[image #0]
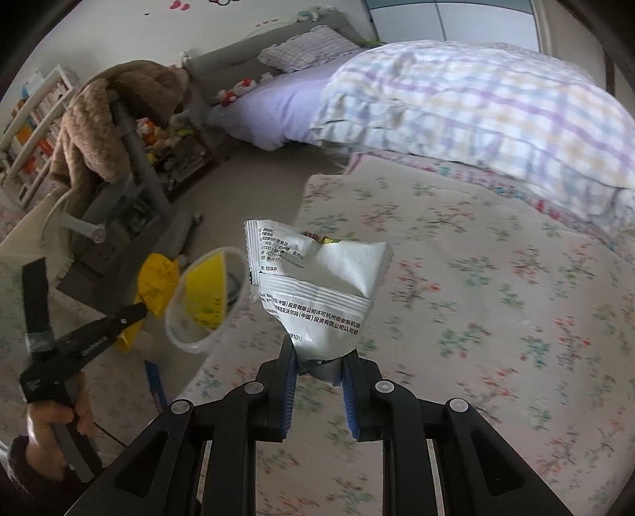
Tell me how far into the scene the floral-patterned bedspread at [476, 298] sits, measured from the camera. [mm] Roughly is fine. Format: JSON {"answer_mm": 211}
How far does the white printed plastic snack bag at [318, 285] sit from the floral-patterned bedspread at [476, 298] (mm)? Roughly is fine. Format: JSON {"answer_mm": 196}
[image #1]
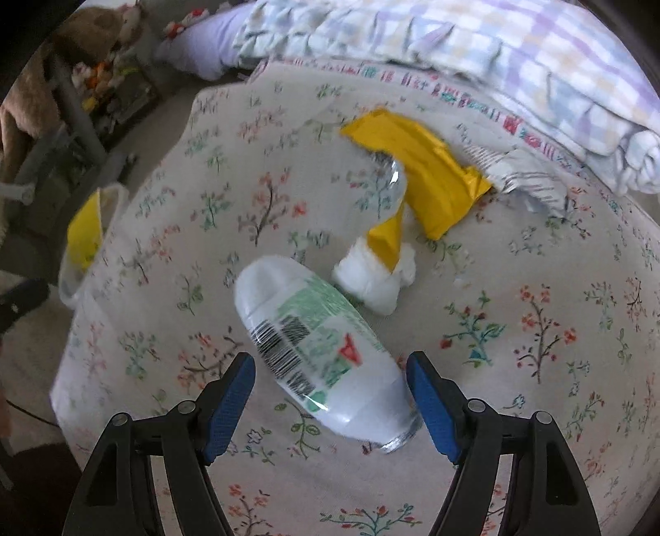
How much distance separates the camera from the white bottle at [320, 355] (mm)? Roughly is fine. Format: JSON {"answer_mm": 103}
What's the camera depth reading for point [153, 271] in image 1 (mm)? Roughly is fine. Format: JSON {"answer_mm": 166}
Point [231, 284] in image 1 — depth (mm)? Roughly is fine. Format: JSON {"answer_mm": 153}
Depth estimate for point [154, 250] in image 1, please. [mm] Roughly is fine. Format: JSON {"answer_mm": 173}
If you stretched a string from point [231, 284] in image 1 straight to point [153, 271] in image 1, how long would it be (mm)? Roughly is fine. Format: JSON {"answer_mm": 81}
